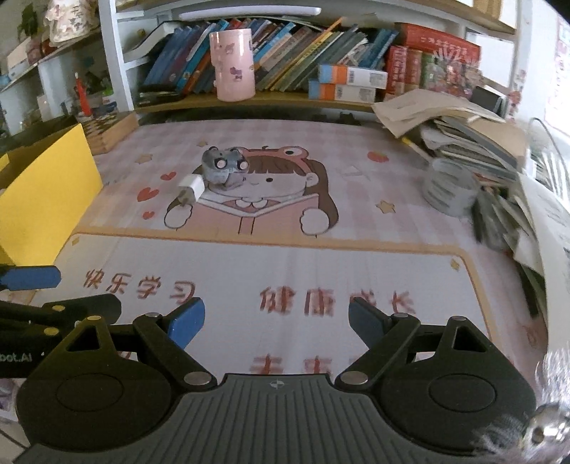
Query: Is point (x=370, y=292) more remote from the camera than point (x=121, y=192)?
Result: nope
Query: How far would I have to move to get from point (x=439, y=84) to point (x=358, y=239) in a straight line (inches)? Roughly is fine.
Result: approximately 18 inches
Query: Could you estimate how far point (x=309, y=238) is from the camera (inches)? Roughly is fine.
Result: approximately 11 inches
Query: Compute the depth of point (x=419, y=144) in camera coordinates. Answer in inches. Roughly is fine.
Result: approximately 17 inches
